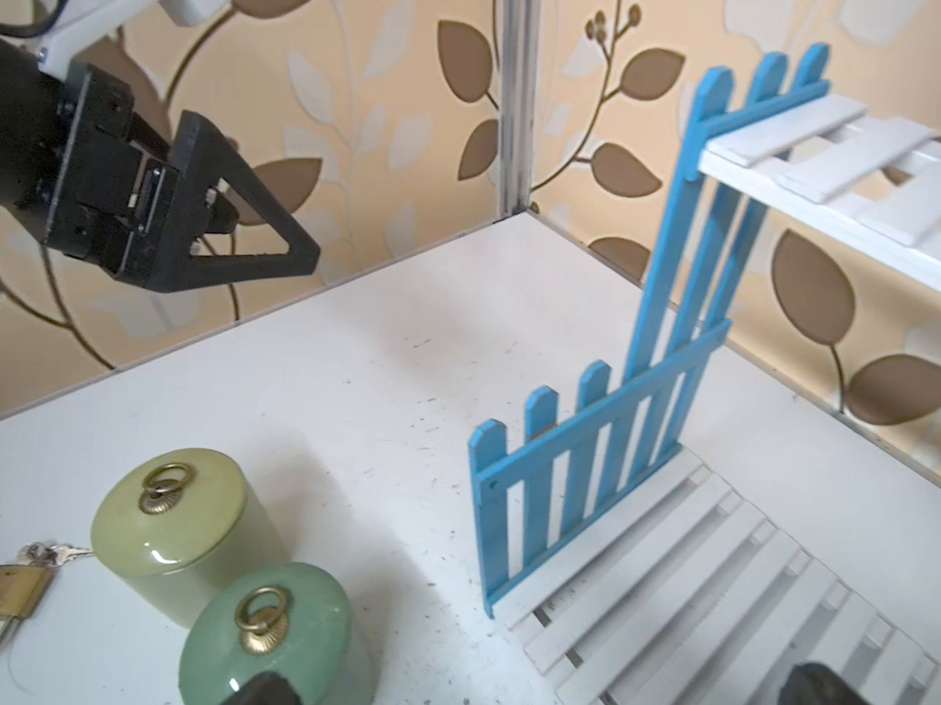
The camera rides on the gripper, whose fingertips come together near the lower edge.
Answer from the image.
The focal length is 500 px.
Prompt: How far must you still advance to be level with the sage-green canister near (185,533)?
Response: Approximately 15.9 centimetres

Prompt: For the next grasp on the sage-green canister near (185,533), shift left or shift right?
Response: Left

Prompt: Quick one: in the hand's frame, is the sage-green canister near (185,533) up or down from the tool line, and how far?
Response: Down 9.2 centimetres

